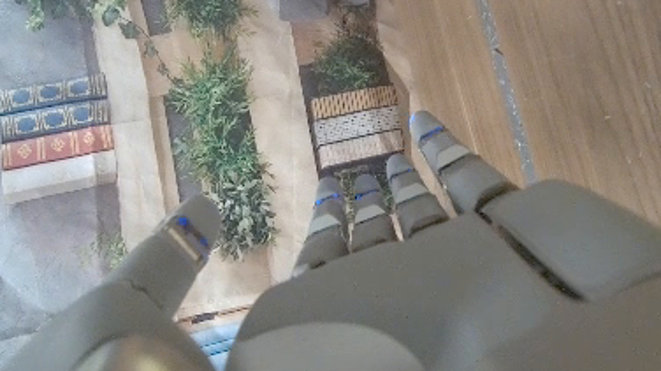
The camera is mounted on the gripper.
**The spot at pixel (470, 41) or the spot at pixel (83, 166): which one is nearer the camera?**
Should be the spot at pixel (470, 41).

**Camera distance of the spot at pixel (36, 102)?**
53.4 centimeters or so.

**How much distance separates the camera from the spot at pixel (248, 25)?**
About 51.7 centimeters.

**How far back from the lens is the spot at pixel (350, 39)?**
Maybe 52.2 centimeters.

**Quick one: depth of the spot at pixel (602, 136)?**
About 19.4 centimeters from the camera.

